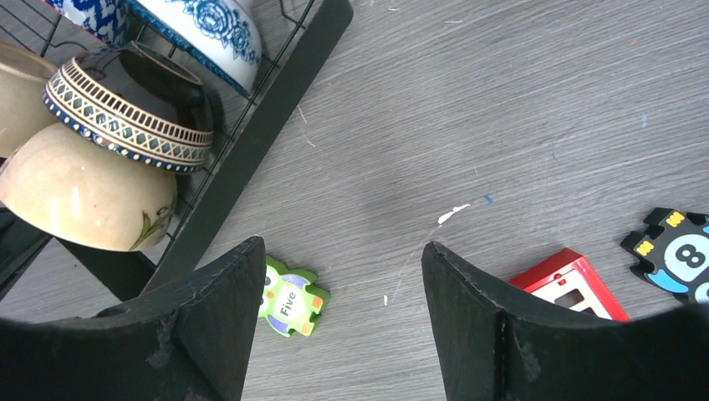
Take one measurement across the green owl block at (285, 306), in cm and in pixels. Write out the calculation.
Actual span ≈ 5.6 cm
Opposite edges: (276, 330), (300, 270)
Apparent span = √((300 - 276)² + (330 - 270)²) = 65 px
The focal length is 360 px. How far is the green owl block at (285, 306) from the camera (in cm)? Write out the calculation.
Distance from the camera = focal length × actual span / apparent span = 360 × 5.6 / 65 = 31.0 cm
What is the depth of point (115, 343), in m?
0.05
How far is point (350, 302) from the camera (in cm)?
30.7
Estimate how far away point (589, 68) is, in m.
0.25
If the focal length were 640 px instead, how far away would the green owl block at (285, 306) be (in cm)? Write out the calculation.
Distance from the camera = focal length × actual span / apparent span = 640 × 5.6 / 65 = 55.1 cm
